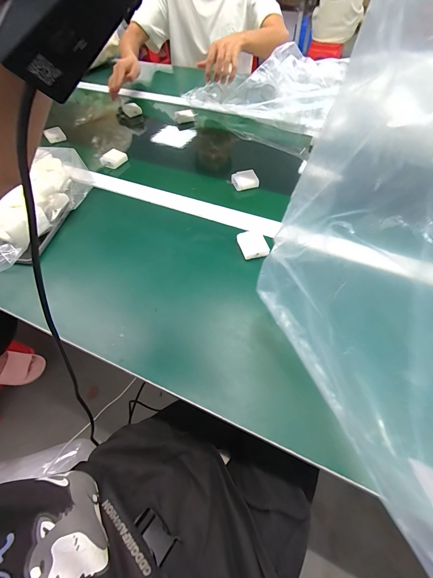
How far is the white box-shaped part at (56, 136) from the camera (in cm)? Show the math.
Opposite edges: (45, 138), (63, 133)
True size ≈ 5.1 cm
Size in the image = √((63 - 45)² + (138 - 133)²) = 19 px
Focal length ≈ 260 px
Distance = focal length × true size / size in the image = 260 × 5.1 / 19 = 69.8 cm
